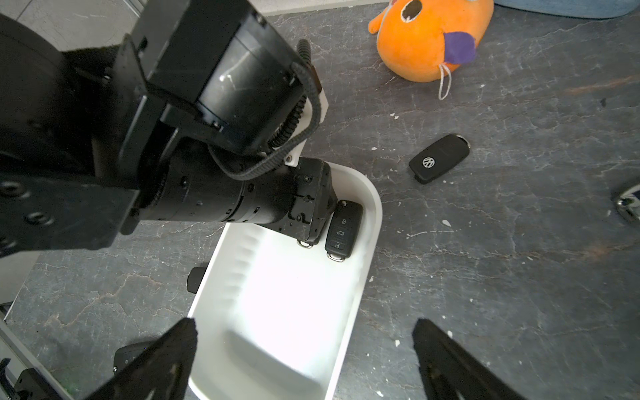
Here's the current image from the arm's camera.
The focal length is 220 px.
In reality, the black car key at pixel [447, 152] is 0.035 meters wide.
